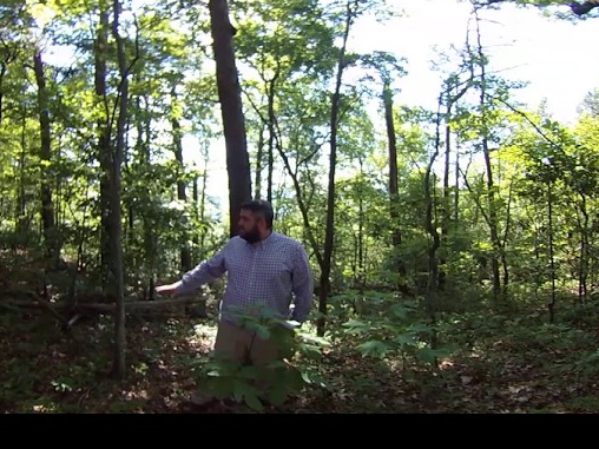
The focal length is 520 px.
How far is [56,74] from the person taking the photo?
9.17 meters

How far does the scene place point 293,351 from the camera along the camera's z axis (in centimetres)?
235

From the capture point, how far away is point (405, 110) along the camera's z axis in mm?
11909

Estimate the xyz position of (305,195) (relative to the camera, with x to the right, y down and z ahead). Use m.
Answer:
(0.20, -0.95, 16.61)

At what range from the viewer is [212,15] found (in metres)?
5.29

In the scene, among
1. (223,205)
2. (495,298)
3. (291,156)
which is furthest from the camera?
(223,205)

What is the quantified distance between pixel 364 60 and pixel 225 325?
622cm

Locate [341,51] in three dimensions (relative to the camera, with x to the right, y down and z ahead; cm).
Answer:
(59, -246, 727)

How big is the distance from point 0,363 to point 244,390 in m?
3.61

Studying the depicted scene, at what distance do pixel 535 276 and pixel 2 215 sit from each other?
1326cm

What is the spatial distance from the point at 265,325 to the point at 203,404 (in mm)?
1082

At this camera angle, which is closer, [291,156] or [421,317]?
[421,317]

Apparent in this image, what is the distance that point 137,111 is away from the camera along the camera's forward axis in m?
6.63

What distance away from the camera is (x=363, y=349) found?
8.20 ft

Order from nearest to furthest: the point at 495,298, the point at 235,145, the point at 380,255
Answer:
the point at 235,145 < the point at 495,298 < the point at 380,255

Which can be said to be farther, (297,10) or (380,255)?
(380,255)

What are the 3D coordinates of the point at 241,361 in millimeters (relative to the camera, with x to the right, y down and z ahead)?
(-275, 639, 2437)

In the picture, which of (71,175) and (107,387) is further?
(71,175)

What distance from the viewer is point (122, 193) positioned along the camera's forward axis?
236 inches

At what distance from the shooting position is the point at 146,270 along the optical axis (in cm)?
649

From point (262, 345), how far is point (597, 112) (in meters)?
21.8

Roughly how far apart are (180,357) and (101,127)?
2681mm

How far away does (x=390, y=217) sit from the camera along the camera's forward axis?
10.4 metres
